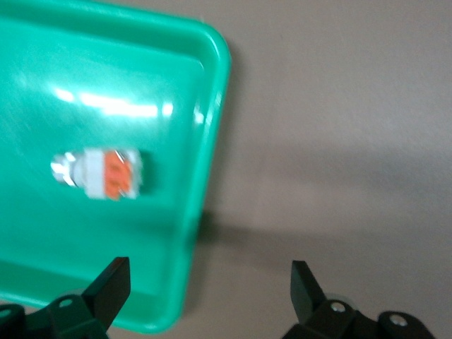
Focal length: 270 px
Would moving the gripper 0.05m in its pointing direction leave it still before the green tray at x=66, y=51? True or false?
true
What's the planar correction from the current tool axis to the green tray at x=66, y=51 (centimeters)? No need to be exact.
left: 12cm, then up: 16cm
